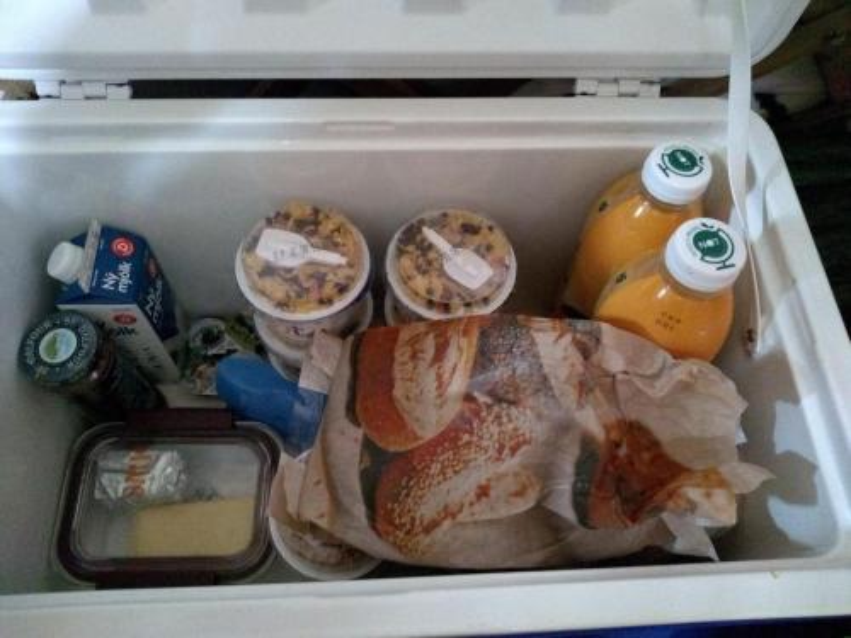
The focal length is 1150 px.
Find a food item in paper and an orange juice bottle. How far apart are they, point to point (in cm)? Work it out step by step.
Food item in paper: at (521, 448), depth ≈ 72.5 cm
Orange juice bottle: at (637, 218), depth ≈ 79.7 cm
Difference across the image ≈ 17.4 cm
Depth difference = 79.7 − 72.5 = 7.2 cm
Total distance = √(difference across the image² + depth difference²) = √(17.4² + 7.2²) = 18.8 cm
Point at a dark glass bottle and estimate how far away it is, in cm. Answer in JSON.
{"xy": [84, 366], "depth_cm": 80.7}
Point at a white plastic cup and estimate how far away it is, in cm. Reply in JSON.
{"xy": [312, 317], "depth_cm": 79.7}
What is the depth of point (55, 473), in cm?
85.9
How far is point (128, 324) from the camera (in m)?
0.848
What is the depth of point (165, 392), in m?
0.938
